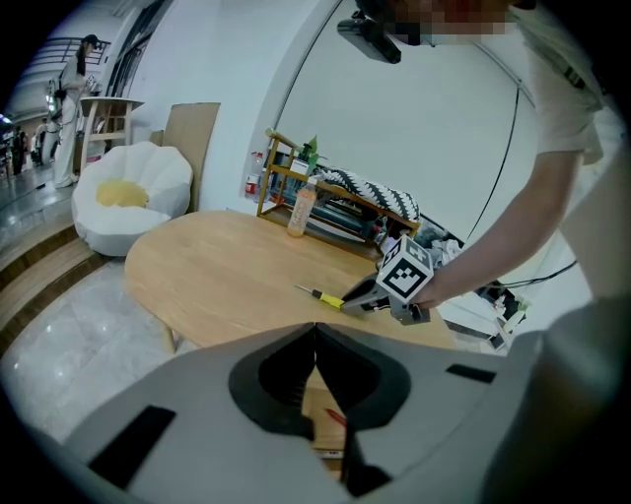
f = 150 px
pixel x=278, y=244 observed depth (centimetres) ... 48.0
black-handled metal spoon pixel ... black-handled metal spoon not visible
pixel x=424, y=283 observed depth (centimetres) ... 19.9
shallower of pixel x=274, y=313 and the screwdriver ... pixel x=274, y=313
